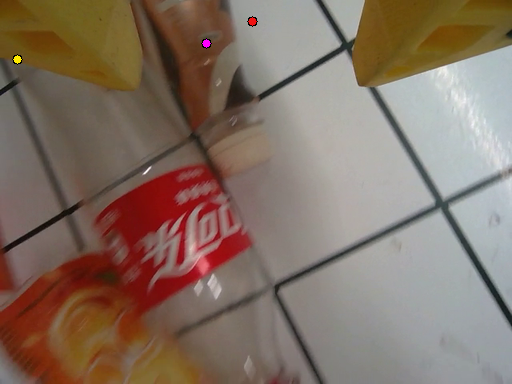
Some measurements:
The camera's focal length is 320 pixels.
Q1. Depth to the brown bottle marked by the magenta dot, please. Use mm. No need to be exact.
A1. 144

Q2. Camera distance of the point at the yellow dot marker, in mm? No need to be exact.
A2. 68

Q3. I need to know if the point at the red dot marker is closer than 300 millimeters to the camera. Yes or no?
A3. yes

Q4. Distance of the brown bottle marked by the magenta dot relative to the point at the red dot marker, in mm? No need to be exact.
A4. 57

